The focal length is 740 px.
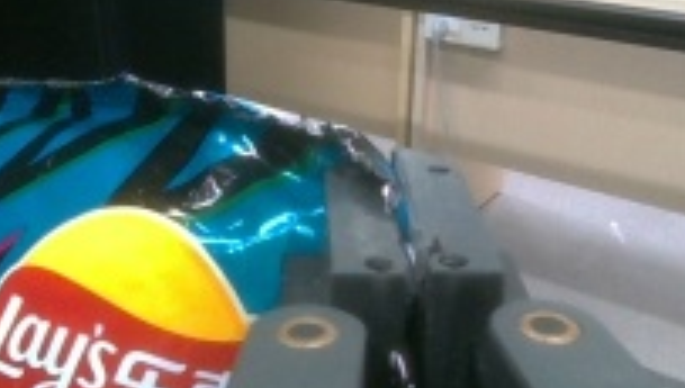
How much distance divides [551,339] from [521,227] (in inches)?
81.29

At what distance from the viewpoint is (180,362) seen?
0.375 ft

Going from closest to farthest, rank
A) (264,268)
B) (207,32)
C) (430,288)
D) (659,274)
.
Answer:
1. (430,288)
2. (264,268)
3. (207,32)
4. (659,274)

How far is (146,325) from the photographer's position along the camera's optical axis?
117mm

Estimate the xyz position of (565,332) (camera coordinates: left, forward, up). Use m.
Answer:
(-0.022, 0.073, -0.013)

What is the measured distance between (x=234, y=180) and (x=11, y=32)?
132.9cm

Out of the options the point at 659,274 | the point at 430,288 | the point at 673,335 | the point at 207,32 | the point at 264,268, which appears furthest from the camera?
the point at 659,274

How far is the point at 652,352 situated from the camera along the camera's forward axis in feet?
5.282

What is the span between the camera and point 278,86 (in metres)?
1.878

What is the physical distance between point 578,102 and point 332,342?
4.945ft

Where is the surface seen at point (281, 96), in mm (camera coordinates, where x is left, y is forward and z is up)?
(158, 1878, 252)

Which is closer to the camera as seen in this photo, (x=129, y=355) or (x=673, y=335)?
(x=129, y=355)

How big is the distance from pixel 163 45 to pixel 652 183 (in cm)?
99.3

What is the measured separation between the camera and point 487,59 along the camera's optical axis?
155.6 centimetres

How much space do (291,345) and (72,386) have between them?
0.063m

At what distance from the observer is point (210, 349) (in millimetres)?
114

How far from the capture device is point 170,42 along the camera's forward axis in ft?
4.459

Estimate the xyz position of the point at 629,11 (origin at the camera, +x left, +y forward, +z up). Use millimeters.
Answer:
(-355, 913, 227)

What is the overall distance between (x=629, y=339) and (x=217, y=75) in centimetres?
106.4

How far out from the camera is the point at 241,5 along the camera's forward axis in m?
1.837

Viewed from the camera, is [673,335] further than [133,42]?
Yes

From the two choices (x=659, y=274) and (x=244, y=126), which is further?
(x=659, y=274)

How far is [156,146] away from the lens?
0.135 m
